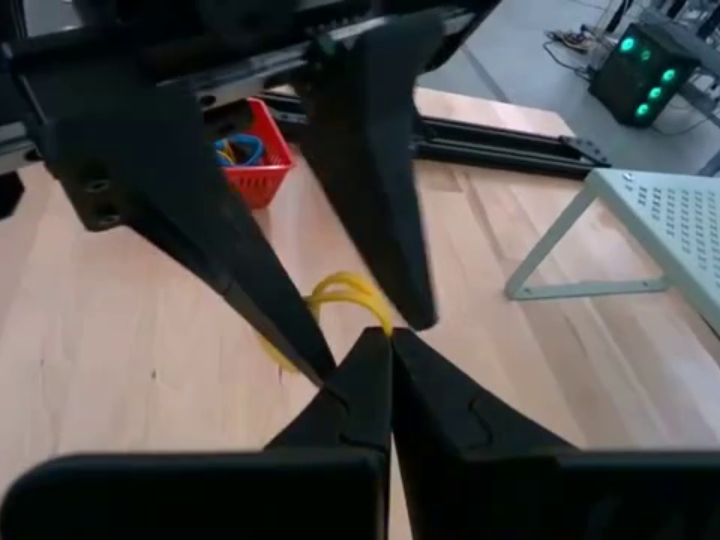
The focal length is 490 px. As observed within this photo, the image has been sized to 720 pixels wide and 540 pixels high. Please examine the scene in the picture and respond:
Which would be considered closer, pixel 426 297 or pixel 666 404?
pixel 426 297

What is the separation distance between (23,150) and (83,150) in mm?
25

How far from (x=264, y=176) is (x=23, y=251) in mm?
197

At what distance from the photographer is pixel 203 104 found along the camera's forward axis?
129 mm

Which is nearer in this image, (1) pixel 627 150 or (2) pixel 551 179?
(2) pixel 551 179

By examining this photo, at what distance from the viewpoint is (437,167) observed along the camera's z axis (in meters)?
0.609

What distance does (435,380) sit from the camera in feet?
0.258

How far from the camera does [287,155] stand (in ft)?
1.451

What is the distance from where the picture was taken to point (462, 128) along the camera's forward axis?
0.652 metres

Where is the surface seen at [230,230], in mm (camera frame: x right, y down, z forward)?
(-29, -9, 109)

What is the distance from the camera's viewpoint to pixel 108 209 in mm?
121

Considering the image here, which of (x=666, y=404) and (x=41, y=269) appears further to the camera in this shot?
(x=666, y=404)

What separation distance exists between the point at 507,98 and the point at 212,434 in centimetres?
303.1

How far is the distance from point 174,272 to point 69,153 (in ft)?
1.019

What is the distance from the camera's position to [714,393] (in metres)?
0.473

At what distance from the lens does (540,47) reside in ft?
12.491

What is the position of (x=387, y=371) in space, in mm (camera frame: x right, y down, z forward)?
(5, 17, 82)
